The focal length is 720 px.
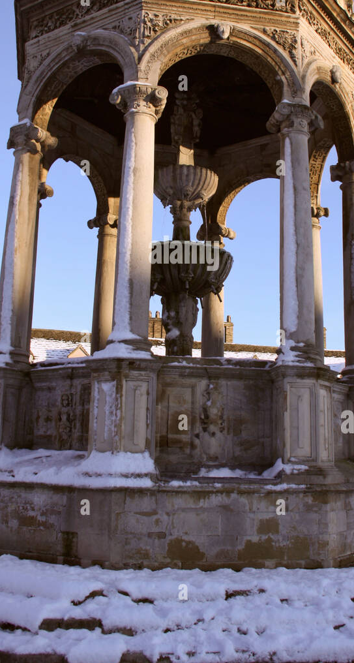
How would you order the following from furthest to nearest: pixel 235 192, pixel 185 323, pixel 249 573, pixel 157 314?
pixel 157 314
pixel 235 192
pixel 185 323
pixel 249 573

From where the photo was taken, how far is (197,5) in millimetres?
10024

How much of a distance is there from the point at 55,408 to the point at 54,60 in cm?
531

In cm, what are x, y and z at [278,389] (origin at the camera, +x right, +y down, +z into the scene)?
(132, 76, 945)

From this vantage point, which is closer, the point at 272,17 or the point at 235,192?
the point at 272,17

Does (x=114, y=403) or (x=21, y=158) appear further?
(x=21, y=158)

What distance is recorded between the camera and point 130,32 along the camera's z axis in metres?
9.99

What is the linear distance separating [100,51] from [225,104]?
3721 millimetres

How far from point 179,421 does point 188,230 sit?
430 centimetres

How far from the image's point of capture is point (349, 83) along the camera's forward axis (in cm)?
1208

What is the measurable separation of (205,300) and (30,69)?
19.1 feet

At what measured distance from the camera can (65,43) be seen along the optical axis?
10.8m

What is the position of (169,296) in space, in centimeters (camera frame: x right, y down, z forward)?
(-13, -59, 1219)

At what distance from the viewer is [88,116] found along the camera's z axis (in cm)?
1383

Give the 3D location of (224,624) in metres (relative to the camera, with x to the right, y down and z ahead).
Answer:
(0.41, 2.51, 6.38)

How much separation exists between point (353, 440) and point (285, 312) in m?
2.83

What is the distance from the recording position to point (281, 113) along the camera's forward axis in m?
10.0

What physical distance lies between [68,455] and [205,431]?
1876 millimetres

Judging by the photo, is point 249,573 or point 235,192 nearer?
point 249,573

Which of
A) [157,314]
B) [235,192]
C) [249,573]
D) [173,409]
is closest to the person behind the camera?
[249,573]

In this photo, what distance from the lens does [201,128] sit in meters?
14.0

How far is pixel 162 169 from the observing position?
1250cm

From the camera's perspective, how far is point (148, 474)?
335 inches
